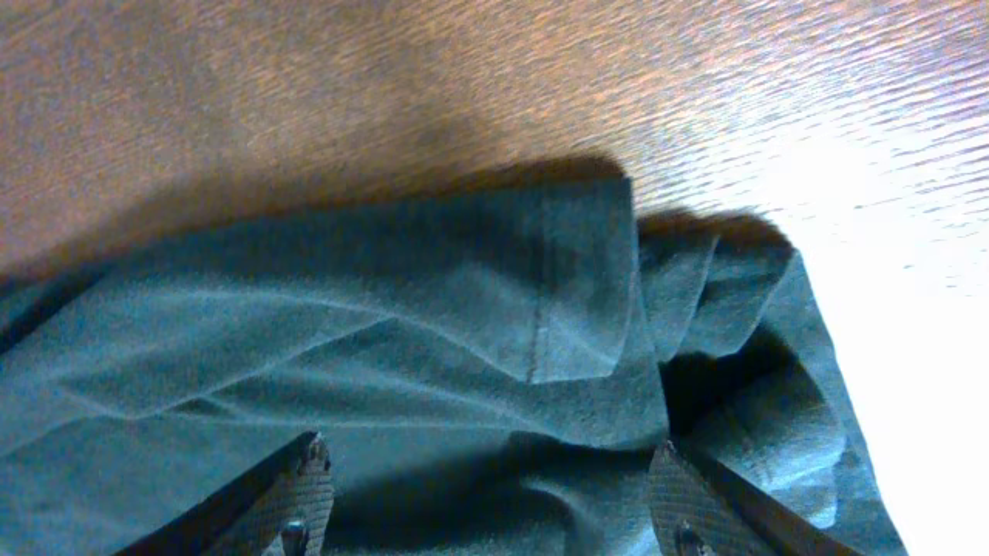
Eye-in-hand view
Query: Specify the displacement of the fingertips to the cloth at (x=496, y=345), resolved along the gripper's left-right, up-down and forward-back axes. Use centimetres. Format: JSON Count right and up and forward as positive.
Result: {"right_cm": 0.2, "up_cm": 0.0, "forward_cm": 4.0}
